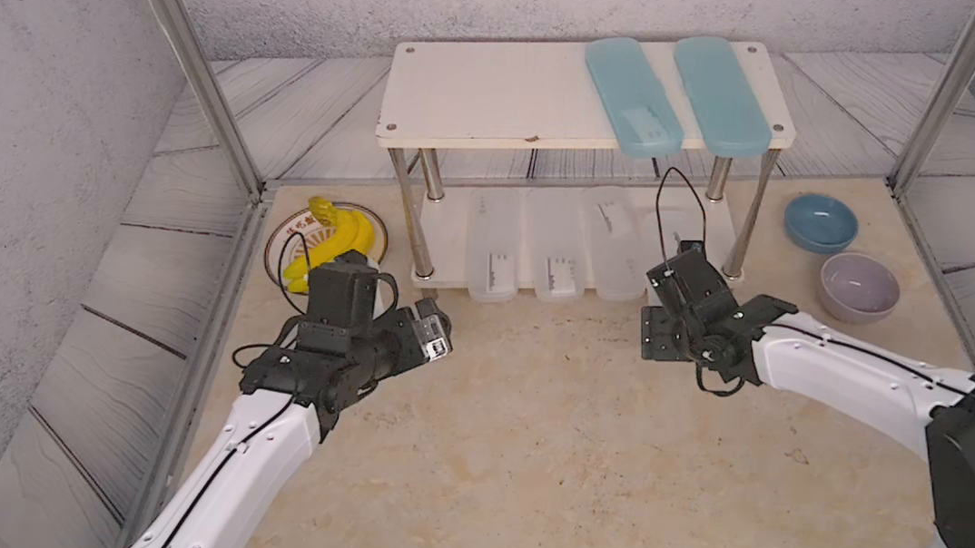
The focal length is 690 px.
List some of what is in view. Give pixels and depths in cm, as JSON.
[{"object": "blue ceramic bowl", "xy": [819, 222], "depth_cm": 114.8}, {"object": "white two-tier shelf", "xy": [515, 179], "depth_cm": 127.2}, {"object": "purple ceramic bowl", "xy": [858, 288], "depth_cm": 105.1}]
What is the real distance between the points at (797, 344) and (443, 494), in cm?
50.4
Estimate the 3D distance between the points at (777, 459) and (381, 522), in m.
0.518
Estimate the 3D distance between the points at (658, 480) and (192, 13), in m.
0.940
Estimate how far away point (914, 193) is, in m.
1.250
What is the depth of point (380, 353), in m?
0.709
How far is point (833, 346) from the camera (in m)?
0.585
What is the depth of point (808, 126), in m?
1.193
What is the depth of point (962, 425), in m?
0.466
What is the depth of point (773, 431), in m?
0.937
